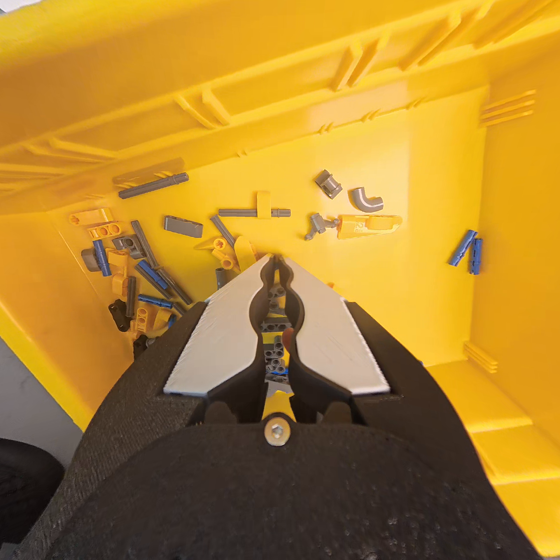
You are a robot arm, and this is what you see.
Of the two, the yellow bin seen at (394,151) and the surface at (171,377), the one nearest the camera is the surface at (171,377).
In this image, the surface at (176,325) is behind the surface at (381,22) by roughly 30 mm.
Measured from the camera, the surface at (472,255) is 151 mm away.
